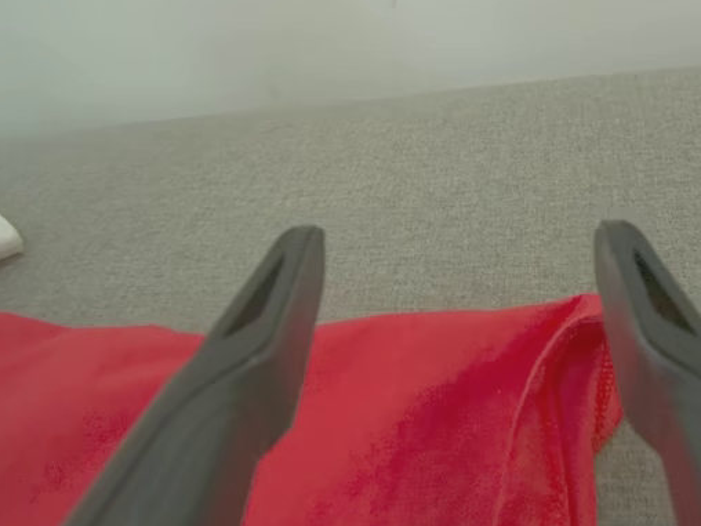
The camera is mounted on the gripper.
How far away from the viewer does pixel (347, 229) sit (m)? About 0.280 m
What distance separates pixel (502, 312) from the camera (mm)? About 205 mm
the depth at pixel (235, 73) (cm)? About 55.3 cm
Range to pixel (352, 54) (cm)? About 51.5 cm
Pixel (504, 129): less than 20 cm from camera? Nope
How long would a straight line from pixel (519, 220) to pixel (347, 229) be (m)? About 0.071 m
